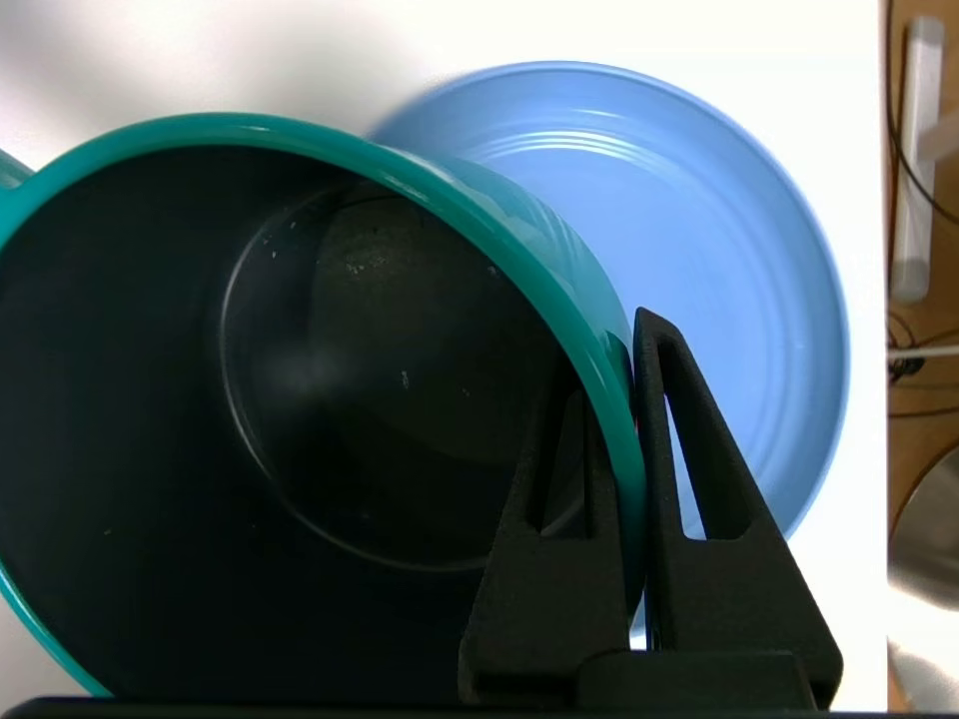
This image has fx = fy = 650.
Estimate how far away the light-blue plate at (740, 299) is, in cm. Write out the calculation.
Actual size ≈ 17.9 cm
Edges: (491, 70), (844, 406)
Apparent size = √((844 - 491)² + (406 - 70)²) = 487 px
Distance = focal length · actual size / apparent size = 650 · 17.9 / 487 = 23.9 cm
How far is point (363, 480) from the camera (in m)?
0.120
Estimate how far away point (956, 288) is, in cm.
111.4
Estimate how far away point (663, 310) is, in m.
0.255
